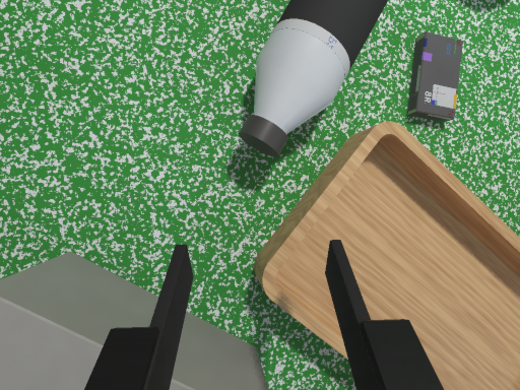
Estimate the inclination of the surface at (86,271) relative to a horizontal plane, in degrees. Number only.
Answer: 90
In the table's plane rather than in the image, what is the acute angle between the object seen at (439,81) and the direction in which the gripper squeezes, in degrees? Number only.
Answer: 81
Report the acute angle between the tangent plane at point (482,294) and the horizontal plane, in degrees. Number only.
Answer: 0
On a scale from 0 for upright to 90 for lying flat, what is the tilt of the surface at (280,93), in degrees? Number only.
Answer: 61
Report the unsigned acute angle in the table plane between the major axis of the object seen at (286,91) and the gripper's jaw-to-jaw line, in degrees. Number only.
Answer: 59
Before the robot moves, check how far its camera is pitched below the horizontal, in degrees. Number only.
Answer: 80
